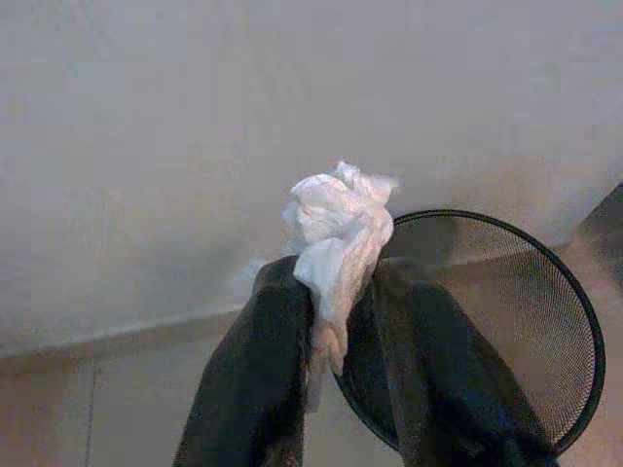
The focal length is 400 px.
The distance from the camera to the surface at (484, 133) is 35.8 cm.
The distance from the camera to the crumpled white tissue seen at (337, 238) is 8.9 cm.
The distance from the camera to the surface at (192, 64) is 24.9 cm.
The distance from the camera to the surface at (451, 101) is 31.6 cm.
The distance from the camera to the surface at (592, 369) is 36.9 cm.
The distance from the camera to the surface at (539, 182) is 44.0 cm.
